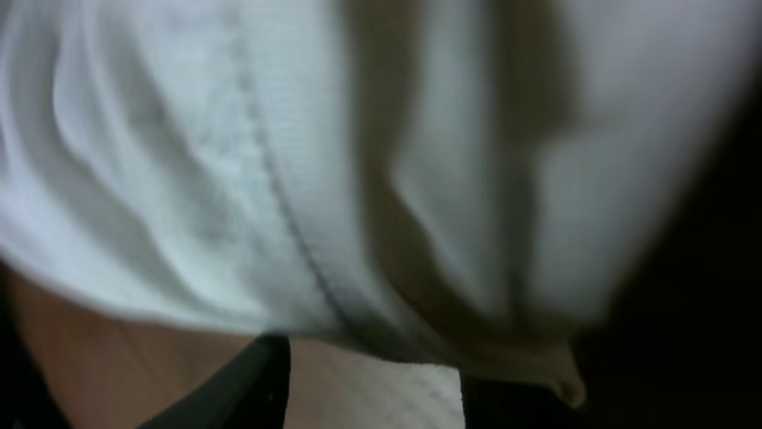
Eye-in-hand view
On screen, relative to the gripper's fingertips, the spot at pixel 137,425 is lower.
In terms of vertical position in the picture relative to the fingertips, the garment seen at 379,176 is further up.
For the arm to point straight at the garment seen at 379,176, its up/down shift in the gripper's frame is 38 millimetres up.
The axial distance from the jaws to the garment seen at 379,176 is 22 millimetres.
